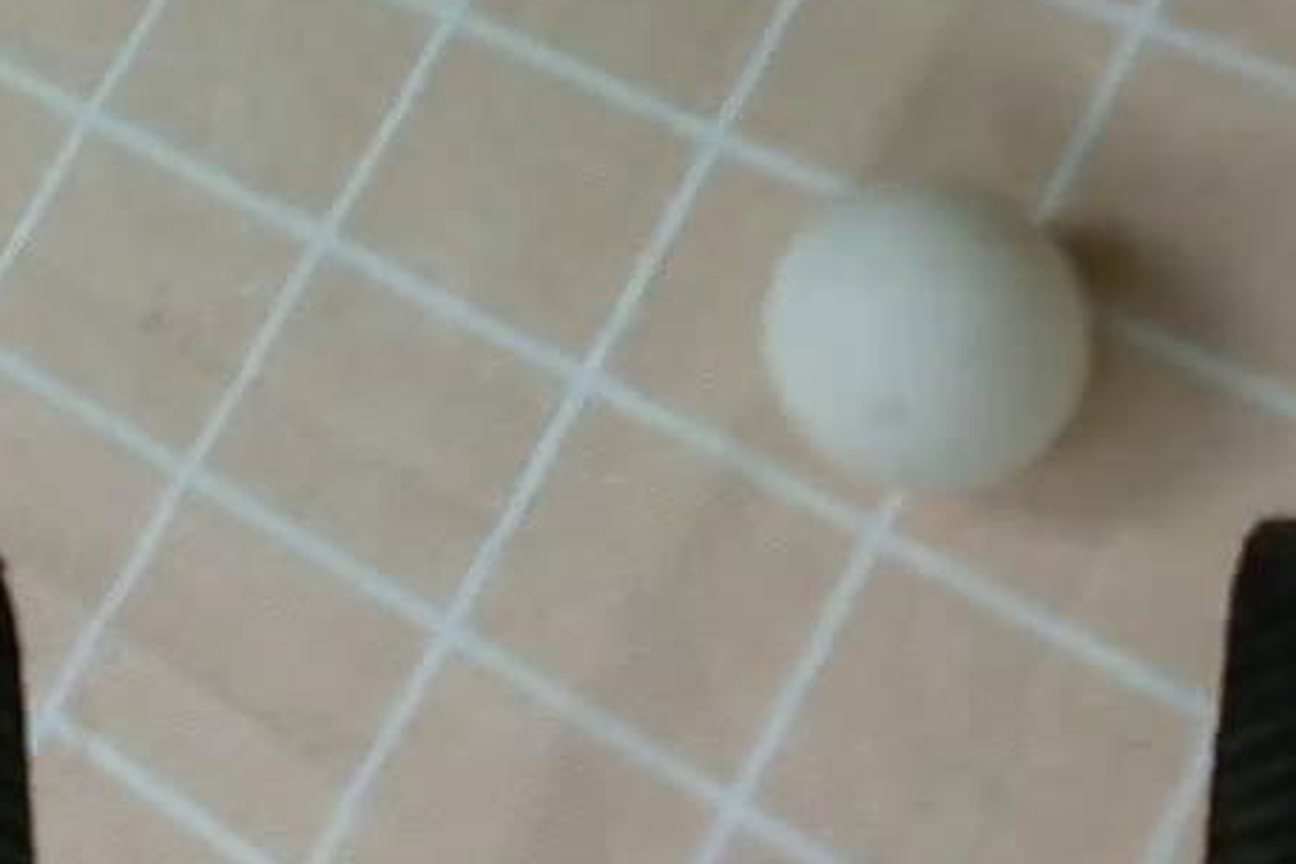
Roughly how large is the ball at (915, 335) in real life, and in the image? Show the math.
Actual size: about 3.9 cm
Opposite edges: (768, 291), (1081, 385)
Size in pixels = sqrt((1081 - 768)^2 + (385 - 291)^2) = 327 px
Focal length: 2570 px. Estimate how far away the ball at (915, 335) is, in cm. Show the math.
Depth = focal length * actual size / size in pixels = 2570 * 3.9 / 327 = 30.7 cm
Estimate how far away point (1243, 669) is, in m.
0.11
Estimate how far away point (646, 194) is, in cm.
36.7
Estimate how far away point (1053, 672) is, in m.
0.32
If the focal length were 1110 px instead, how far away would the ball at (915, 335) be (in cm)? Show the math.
Depth = focal length * actual size / size in pixels = 1110 * 3.9 / 327 = 13.2 cm
